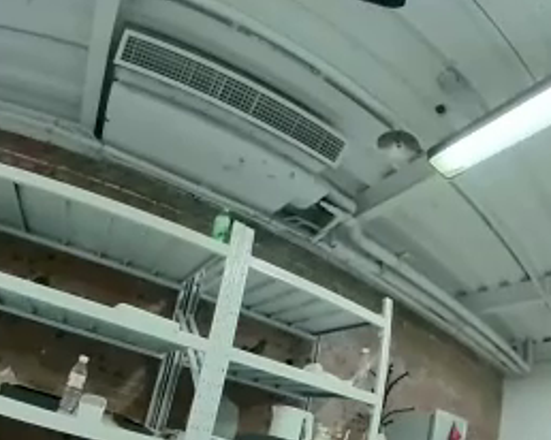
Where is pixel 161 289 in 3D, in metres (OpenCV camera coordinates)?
(-0.619, 0.369, 1.699)

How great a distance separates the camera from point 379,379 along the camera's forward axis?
5.185 ft

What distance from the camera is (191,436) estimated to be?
941 mm

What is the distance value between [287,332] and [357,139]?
1259 mm

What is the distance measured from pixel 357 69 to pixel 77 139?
154.3 cm

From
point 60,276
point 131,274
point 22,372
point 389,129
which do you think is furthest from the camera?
point 389,129

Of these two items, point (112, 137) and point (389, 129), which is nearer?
point (112, 137)

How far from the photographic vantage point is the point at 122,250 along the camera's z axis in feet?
4.883

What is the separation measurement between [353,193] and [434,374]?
191.0 cm

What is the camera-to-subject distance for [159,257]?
1.505m

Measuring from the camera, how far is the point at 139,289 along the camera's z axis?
1.629 meters

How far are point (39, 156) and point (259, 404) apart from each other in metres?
2.038

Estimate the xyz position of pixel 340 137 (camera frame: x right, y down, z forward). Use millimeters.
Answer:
(344, -430, 1847)

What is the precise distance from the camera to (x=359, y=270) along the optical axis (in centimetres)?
250.3

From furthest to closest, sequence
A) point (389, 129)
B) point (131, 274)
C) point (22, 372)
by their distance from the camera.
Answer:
point (389, 129)
point (131, 274)
point (22, 372)

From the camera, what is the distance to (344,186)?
95.97 inches

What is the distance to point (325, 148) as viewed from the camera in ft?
6.017

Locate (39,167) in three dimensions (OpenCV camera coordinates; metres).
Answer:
(-1.319, -0.402, 1.616)

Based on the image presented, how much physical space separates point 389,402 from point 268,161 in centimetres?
207.0

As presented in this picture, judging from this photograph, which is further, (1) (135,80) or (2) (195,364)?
(1) (135,80)

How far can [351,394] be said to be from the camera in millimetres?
1446

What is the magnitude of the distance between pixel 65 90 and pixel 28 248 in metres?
1.090

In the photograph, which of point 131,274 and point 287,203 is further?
point 287,203
